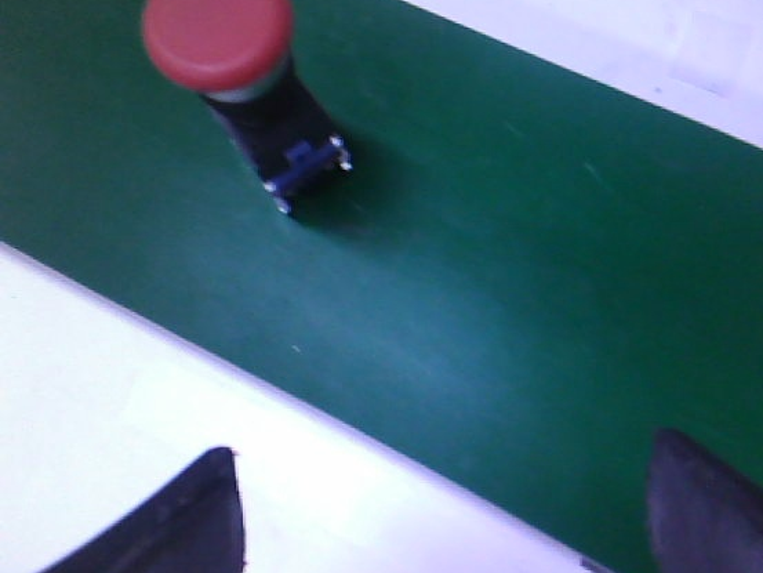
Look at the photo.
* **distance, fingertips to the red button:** 12 centimetres
